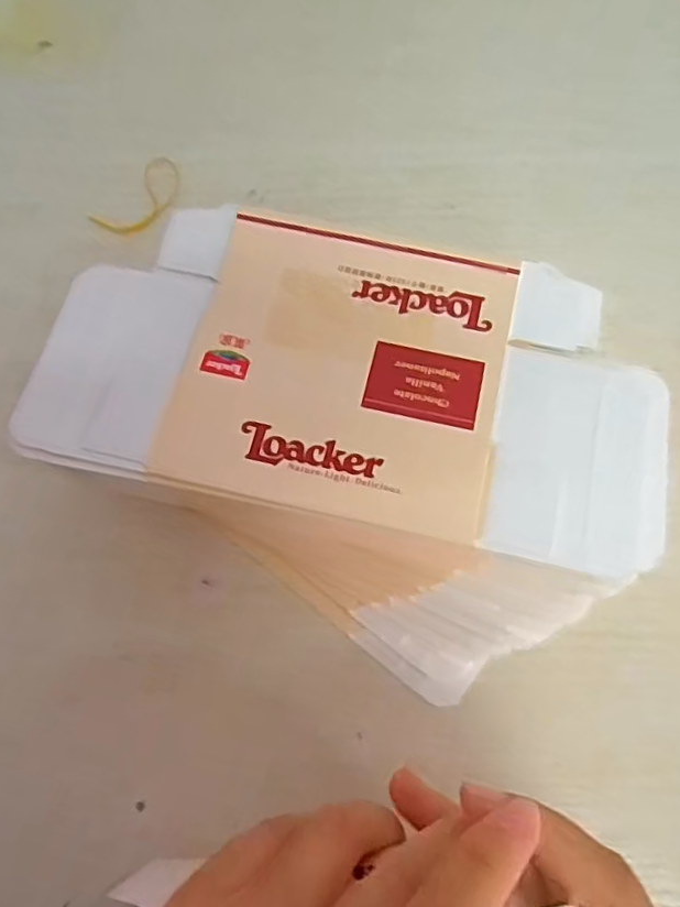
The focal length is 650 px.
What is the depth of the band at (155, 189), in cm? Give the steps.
Edge pixels: (103, 229), (176, 164)
Actual size ~ 4.6 cm
Size in pixels = sqrt((176 - 103)**2 + (229 - 164)**2) = 98 px
Depth = focal length * actual size / size in pixels = 650 * 4.6 / 98 = 30.5 cm
